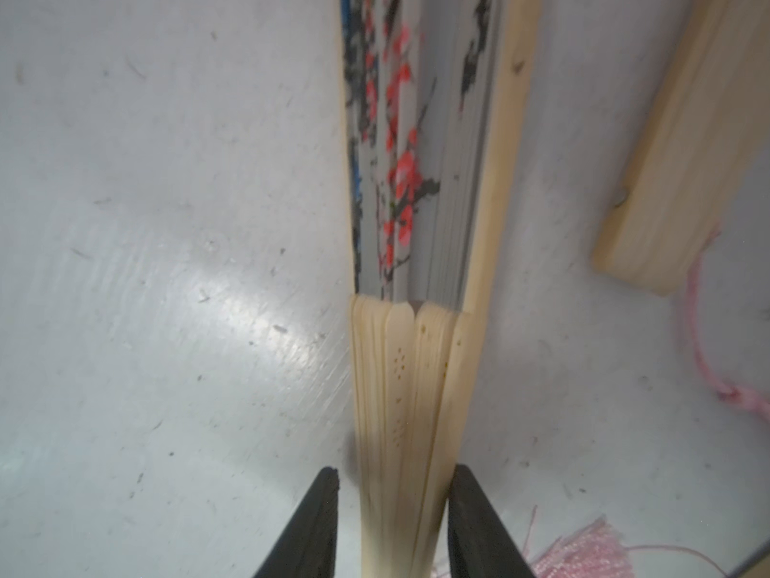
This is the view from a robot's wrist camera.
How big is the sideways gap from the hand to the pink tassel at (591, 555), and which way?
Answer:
It comes to 7.6 centimetres right.
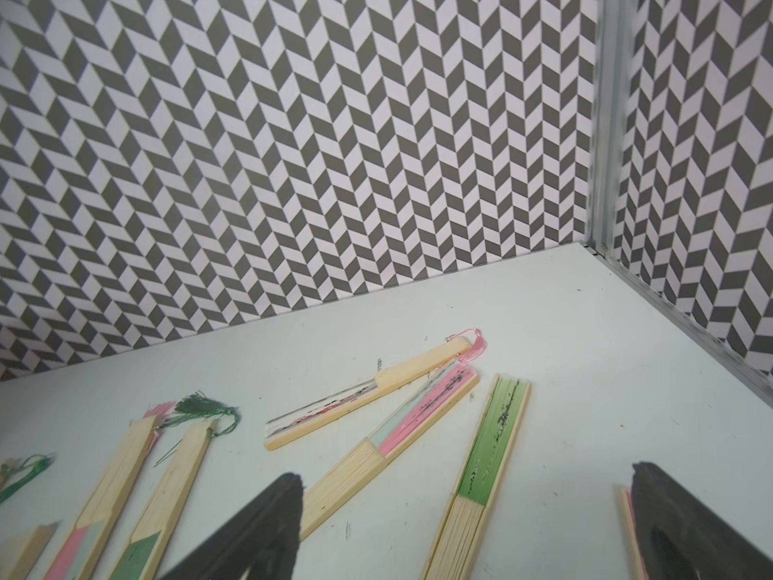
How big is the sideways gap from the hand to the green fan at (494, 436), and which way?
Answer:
It comes to 5.0 centimetres right.
